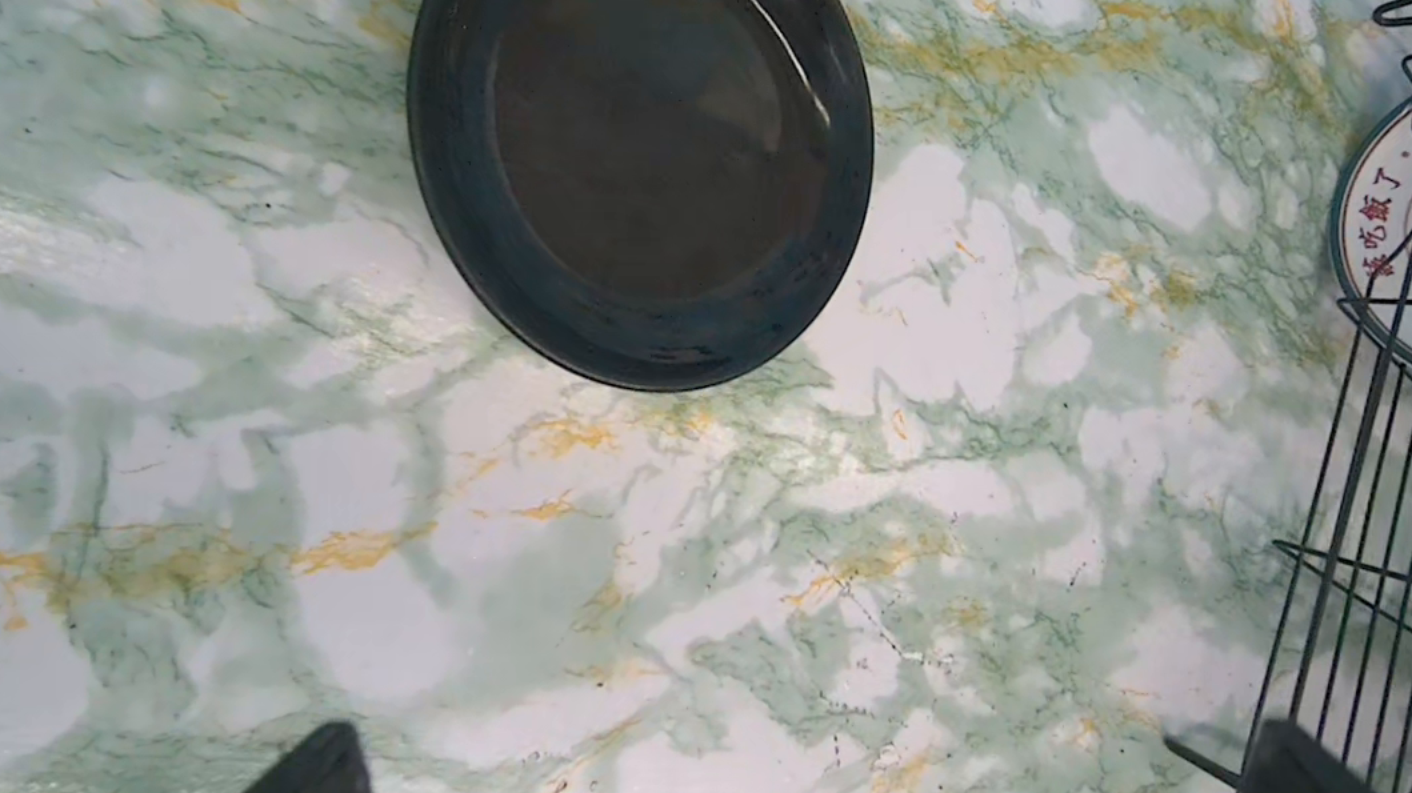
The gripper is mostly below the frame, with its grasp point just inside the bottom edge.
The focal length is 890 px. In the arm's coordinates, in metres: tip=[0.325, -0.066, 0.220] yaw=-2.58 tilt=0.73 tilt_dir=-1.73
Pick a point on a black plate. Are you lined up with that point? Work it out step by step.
Black plate: at (634, 64)
Spot straight below the gripper: (442, 474)
Gap right in the image ≈ 0.050 m
Gap up in the image ≈ 0.119 m
Image right, in the arm's axes = (cos(yaw), sin(yaw)) = (cos(-2.58), sin(-2.58)) = (-0.846, -0.533)
Image up, in the arm's axes = (-sin(yaw), cos(yaw)) = (0.533, -0.846)
Move = gap right × image right + gap up × image up = 0.050 × (-0.846, -0.533) + 0.119 × (0.533, -0.846) = (0.021, -0.127) m
New position = tip + move = (0.325, -0.066) + (0.021, -0.127) = (0.346, -0.193) m
Distance to move = √(0.021² + (-0.127)²) = 0.129 m
Lined up (within 0.02 m)? 0.129 ≥ 0.02, so no
